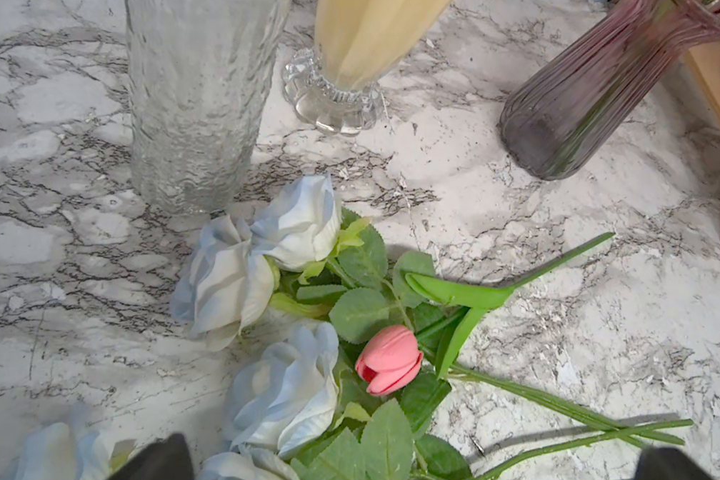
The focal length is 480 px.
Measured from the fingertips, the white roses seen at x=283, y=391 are 16.8cm away.
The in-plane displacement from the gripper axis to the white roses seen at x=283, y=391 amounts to 6.5cm to the left and 10.5cm down.
